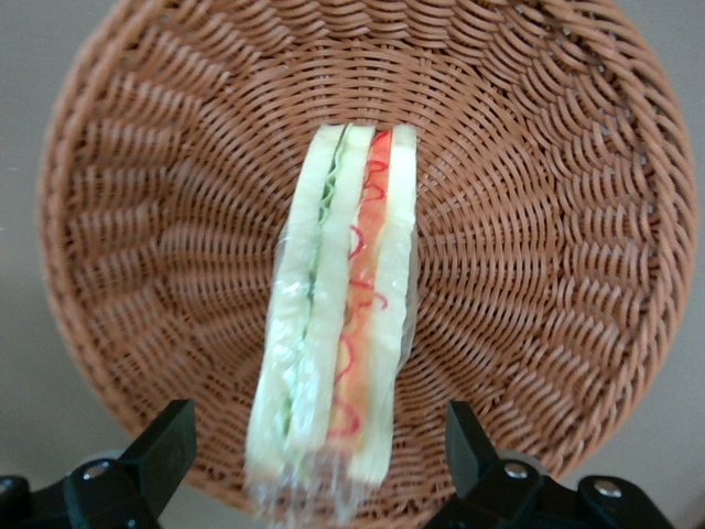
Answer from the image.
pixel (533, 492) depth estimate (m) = 0.10
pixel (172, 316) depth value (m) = 0.25
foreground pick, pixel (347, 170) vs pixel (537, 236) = pixel (347, 170)
